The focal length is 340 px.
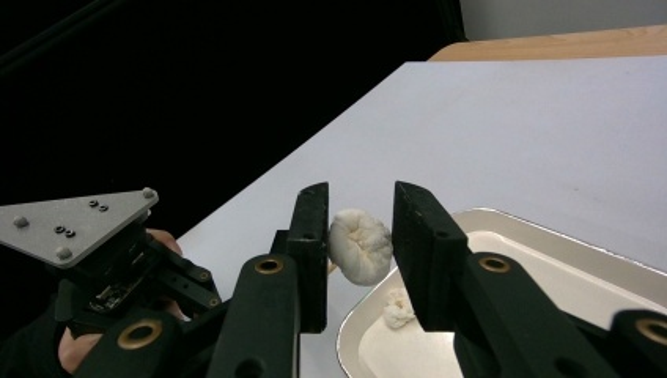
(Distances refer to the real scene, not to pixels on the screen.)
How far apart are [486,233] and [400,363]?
0.111 metres

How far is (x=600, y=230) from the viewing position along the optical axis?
8.41 inches

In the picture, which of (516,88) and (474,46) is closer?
(516,88)

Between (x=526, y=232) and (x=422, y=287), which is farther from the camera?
(x=526, y=232)

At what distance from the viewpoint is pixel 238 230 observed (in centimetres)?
44.3

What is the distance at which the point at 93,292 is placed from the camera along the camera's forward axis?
0.674ft

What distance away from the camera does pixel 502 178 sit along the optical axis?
0.942ft

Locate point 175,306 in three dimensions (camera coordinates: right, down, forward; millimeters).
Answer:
(-107, 80, 232)

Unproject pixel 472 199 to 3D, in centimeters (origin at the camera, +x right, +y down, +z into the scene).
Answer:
(11.7, 0.9, 28.7)

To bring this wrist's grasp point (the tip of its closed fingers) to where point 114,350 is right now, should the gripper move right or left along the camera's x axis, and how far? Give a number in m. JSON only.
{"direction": "left", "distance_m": 0.042}

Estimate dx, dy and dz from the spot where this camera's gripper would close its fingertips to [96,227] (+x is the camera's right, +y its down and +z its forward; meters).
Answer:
(-0.140, 0.015, 0.076)

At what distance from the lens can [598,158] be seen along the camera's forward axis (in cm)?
25.5

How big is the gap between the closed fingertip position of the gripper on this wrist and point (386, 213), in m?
0.220

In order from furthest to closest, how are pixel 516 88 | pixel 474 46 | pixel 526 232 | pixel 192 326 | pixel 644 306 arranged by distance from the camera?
pixel 474 46 > pixel 516 88 > pixel 526 232 > pixel 644 306 > pixel 192 326

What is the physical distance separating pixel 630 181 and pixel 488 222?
0.094 metres

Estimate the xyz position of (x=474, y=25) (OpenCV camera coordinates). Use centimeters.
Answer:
(33.8, -38.9, 81.4)

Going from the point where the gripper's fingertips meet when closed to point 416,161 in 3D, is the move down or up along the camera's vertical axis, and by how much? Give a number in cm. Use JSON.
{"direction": "up", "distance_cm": 3.6}

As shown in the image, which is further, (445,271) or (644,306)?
(644,306)

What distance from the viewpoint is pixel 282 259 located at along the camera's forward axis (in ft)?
0.236

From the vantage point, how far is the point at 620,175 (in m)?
0.235

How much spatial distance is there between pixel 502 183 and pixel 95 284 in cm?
29.8

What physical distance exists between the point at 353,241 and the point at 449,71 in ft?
1.557

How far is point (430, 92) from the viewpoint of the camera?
0.475m

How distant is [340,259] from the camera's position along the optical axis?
87 mm

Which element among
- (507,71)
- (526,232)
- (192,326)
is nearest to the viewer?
(192,326)

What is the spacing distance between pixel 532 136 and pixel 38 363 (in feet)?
1.410

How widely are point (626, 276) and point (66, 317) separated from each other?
0.316m
